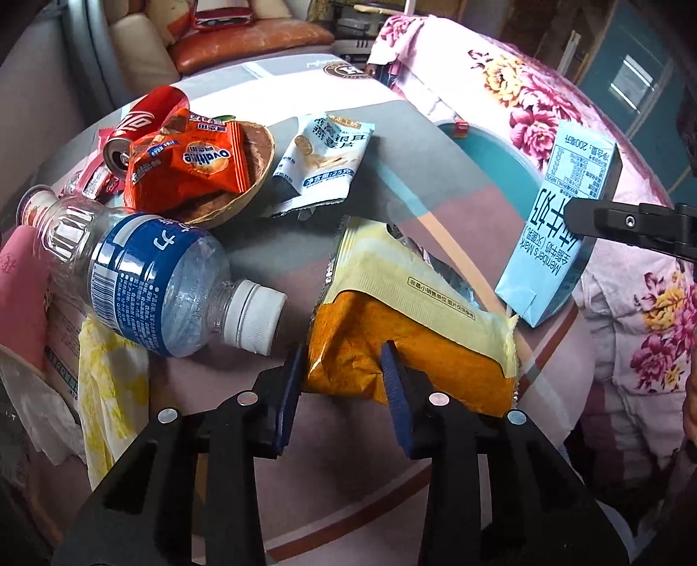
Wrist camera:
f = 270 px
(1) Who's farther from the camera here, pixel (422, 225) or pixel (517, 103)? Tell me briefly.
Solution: Of pixel (422, 225) and pixel (517, 103), the more remote from the camera is pixel (517, 103).
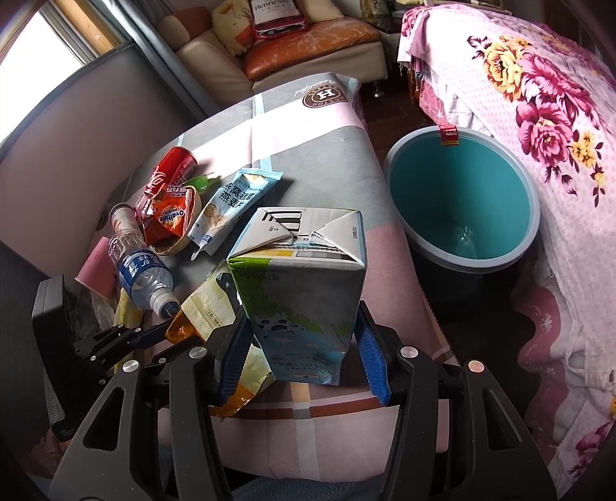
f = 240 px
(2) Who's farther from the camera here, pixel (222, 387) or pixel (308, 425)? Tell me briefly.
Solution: Of pixel (222, 387) and pixel (308, 425), the more remote from the camera is pixel (308, 425).
